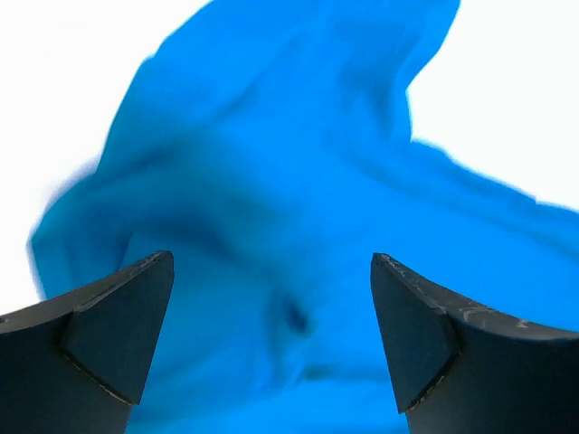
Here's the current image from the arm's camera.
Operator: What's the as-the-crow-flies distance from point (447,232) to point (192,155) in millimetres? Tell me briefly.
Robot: Looks like 212 millimetres.
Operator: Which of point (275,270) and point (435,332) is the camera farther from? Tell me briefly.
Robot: Probably point (275,270).
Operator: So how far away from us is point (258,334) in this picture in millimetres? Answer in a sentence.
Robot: The depth is 286 millimetres.
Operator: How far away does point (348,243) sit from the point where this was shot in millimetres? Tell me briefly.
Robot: Roughly 277 millimetres.
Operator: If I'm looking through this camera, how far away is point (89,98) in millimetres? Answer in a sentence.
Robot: The depth is 203 millimetres.
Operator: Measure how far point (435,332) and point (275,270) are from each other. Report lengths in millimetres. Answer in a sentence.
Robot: I get 190 millimetres.
